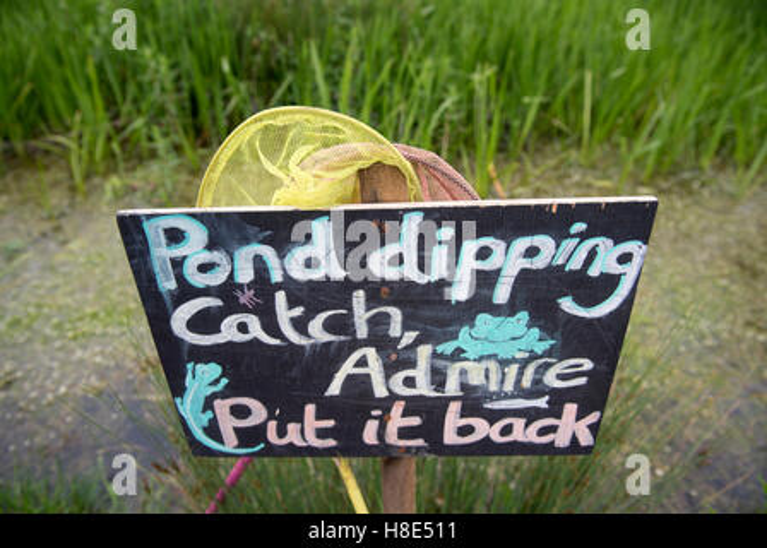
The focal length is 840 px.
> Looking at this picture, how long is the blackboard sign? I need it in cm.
Around 58.3 cm long.
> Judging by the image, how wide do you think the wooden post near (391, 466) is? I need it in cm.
About 5.0 cm across.
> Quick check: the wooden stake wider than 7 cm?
no
